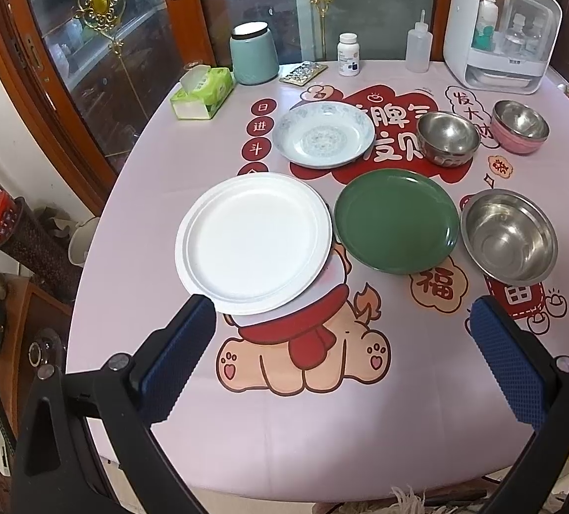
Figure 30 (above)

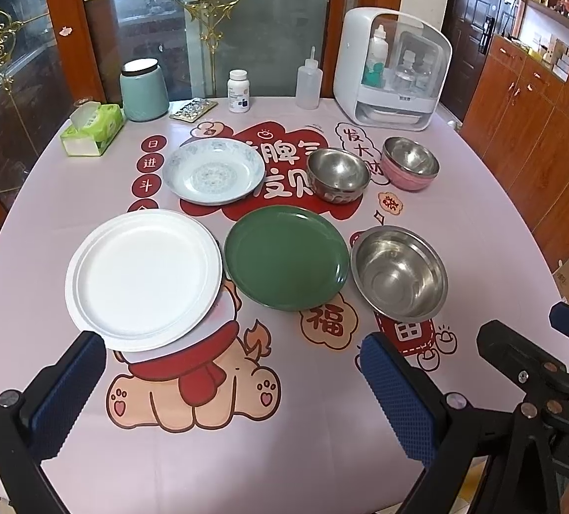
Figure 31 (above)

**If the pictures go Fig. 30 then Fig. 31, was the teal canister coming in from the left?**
No.

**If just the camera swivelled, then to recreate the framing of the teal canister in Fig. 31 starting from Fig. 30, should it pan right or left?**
Right.

